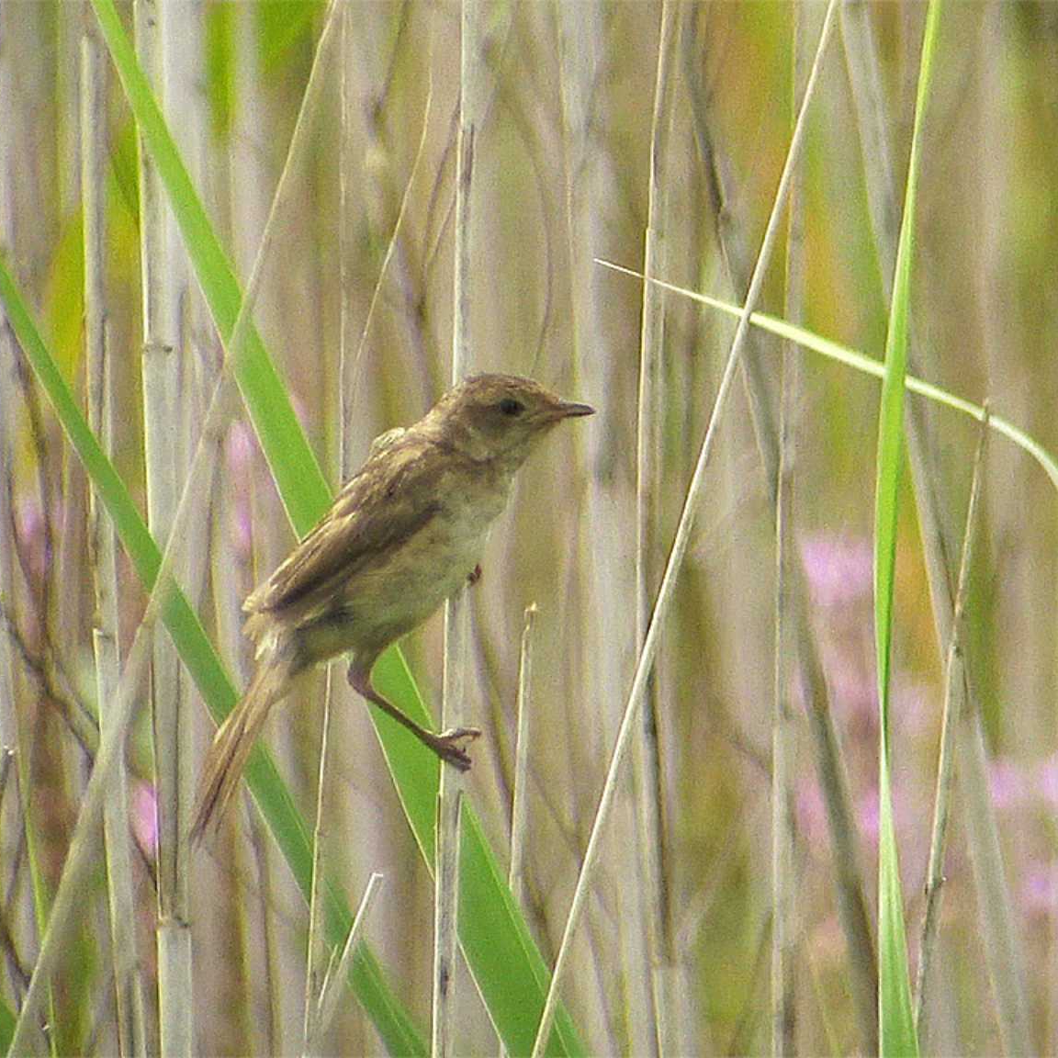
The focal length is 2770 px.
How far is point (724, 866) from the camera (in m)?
0.81
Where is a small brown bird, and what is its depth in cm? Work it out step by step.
Pixel: (385, 559)
Edge pixels: (193, 835), (527, 379)
Size in pixels = √((527 - 193)² + (835 - 379)²) = 565 px
Real size ≈ 12.7 cm
Depth = focal length · real size / size in pixels = 2770 · 12.7 / 565 = 62.3 cm
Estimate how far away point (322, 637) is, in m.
0.62
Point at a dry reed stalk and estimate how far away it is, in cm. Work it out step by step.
Pixel: (794, 602)
Edge pixels: (689, 39), (870, 1032)
Size in pixels = √((870 - 689)² + (1032 - 39)²) = 1009 px
Real size ≈ 23.0 cm
Depth = focal length · real size / size in pixels = 2770 · 23.0 / 1009 = 63.1 cm
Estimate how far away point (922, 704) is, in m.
0.82
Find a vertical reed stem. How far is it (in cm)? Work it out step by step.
Pixel: (108, 548)
Edge pixels: (85, 36), (130, 1052)
Size in pixels = √((130 - 85)² + (1052 - 36)²) = 1017 px
Real size ≈ 22.8 cm
Depth = focal length · real size / size in pixels = 2770 · 22.8 / 1017 = 62.1 cm
